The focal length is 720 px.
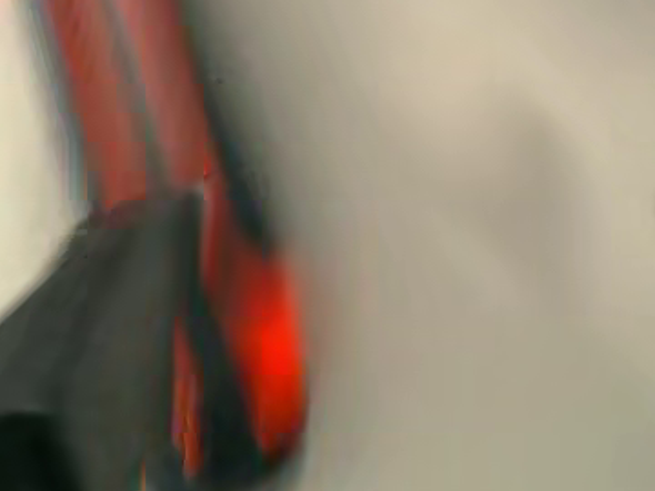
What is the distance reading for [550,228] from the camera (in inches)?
5.28

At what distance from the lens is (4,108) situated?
13.9 cm

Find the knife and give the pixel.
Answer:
(144, 190)

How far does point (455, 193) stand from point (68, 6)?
81mm

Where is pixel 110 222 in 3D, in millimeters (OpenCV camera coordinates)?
(-25, -3, 84)

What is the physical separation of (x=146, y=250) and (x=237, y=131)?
5.6cm

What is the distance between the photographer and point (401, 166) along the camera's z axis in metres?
0.135

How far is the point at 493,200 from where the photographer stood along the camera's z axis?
13.5 centimetres

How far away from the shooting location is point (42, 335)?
2.73 inches

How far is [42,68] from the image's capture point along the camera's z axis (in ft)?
0.450

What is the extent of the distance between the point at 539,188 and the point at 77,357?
0.094m

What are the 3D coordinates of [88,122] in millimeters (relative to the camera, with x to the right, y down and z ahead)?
(-44, -23, 135)

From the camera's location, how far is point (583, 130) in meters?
0.133

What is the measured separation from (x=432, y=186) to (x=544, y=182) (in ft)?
0.071

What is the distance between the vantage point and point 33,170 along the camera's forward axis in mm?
139
